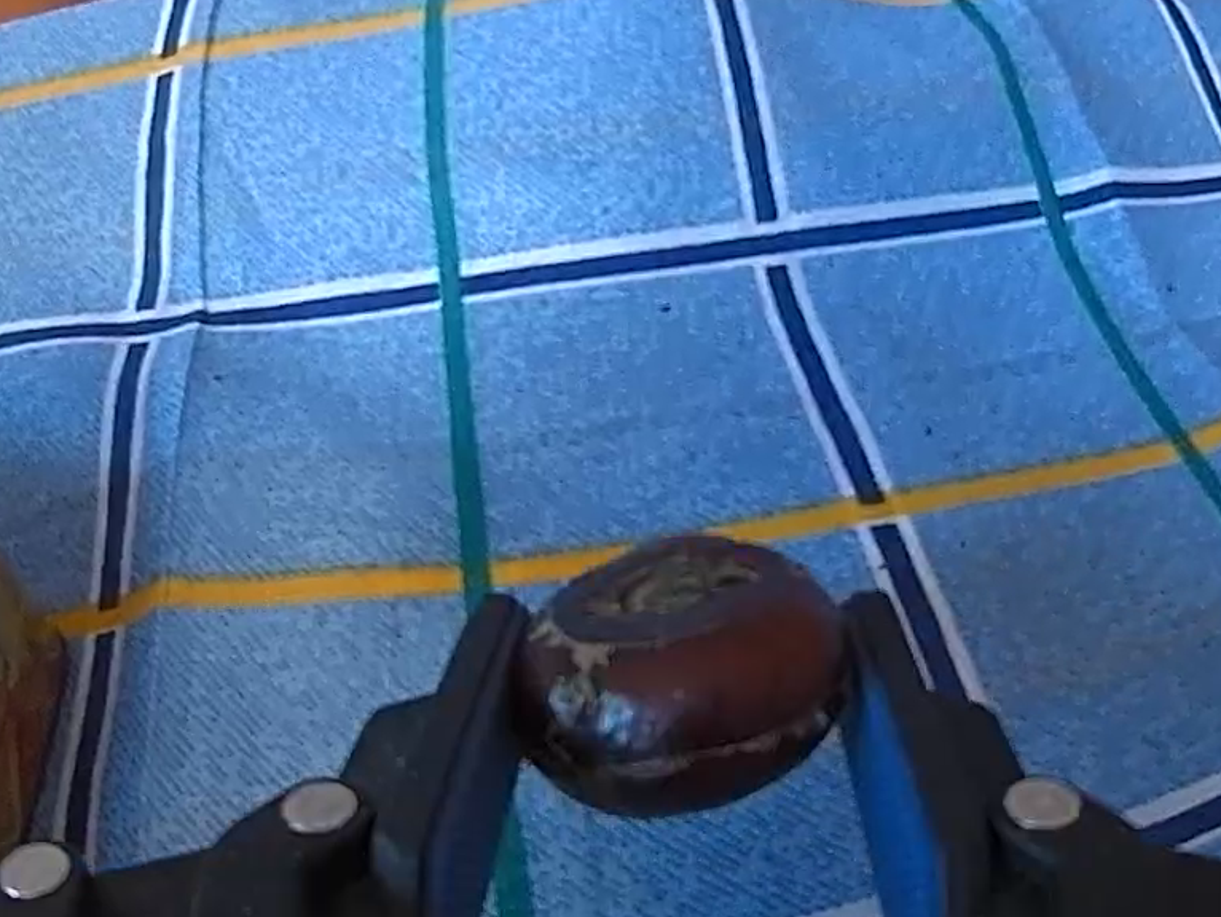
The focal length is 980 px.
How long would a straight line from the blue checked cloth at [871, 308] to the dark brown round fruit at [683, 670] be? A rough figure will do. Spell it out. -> One hundred forty-nine millimetres
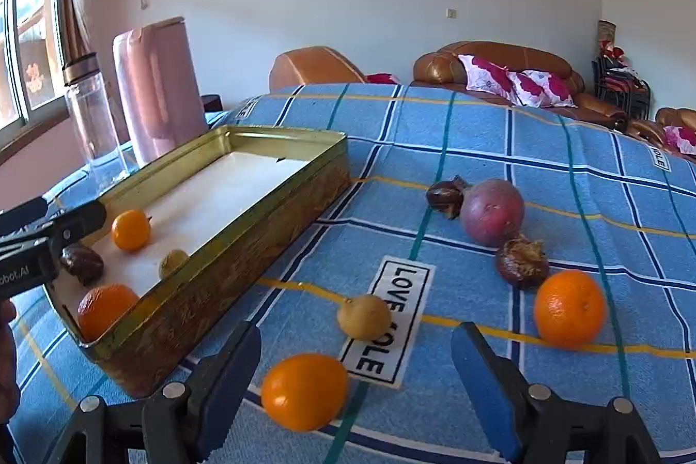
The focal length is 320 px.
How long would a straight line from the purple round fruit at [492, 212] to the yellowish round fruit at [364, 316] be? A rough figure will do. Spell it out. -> One hundred sixteen millimetres
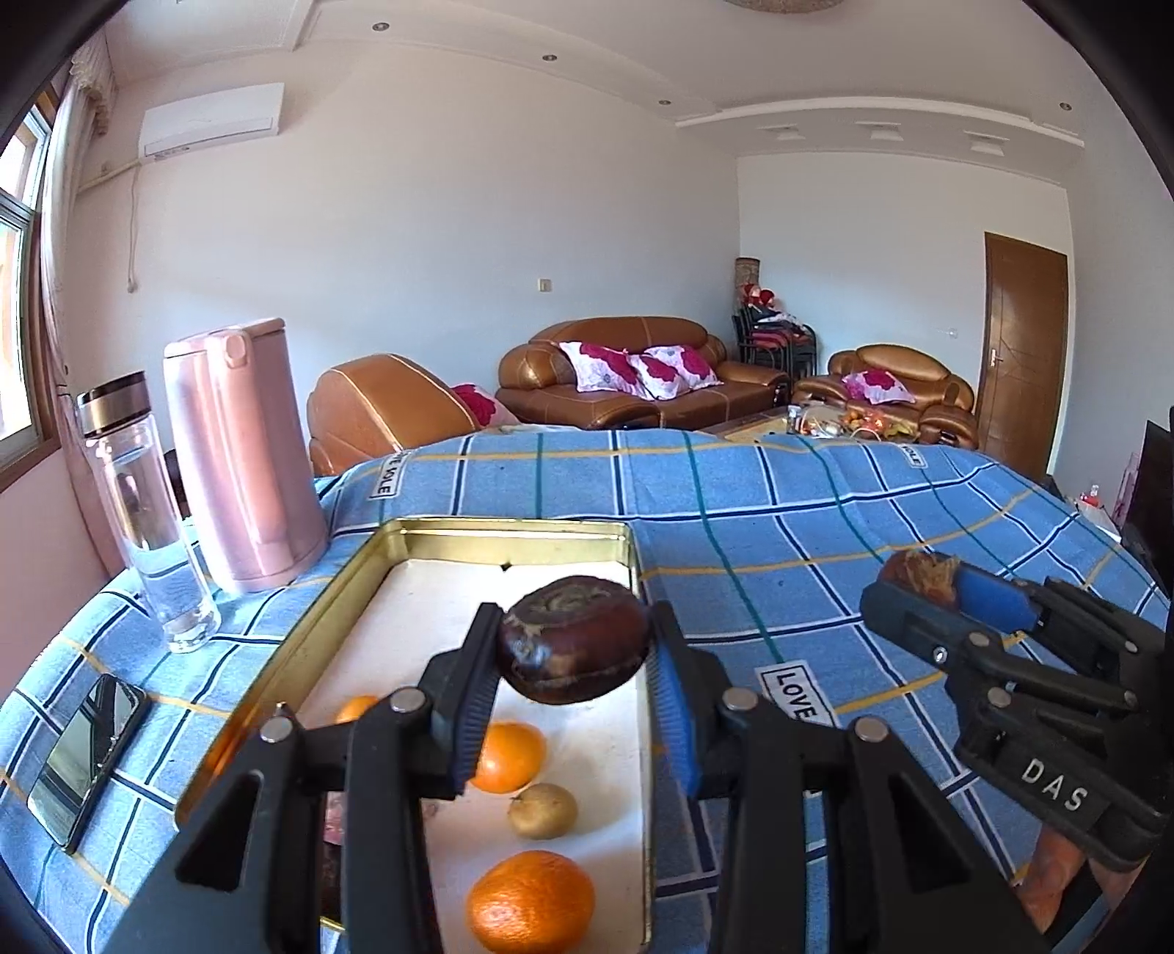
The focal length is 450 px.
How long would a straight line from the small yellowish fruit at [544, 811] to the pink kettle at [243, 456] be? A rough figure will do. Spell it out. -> Two hundred eighty-five millimetres
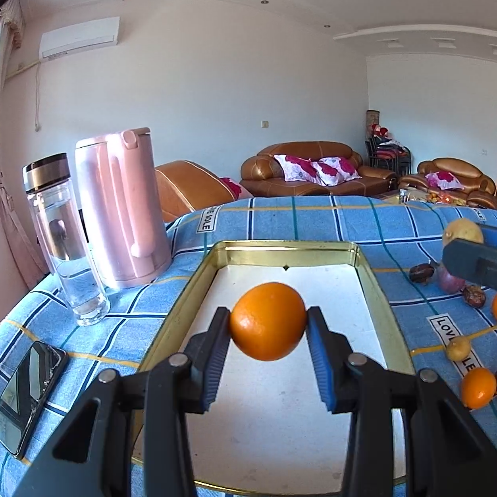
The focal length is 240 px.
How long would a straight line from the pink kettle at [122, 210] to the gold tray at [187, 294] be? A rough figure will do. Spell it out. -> One hundred fifty-two millimetres
